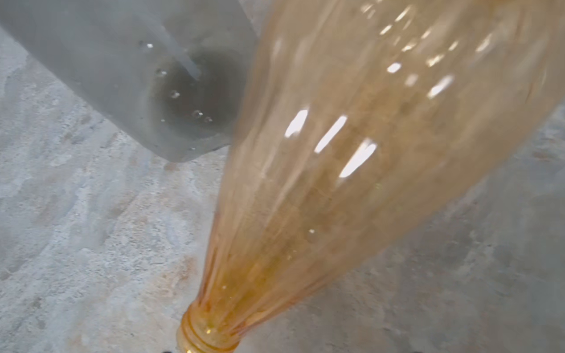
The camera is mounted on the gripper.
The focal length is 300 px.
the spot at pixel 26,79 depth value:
24 cm
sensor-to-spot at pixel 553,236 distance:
12 cm
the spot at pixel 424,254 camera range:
13 cm
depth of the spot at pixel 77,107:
22 cm
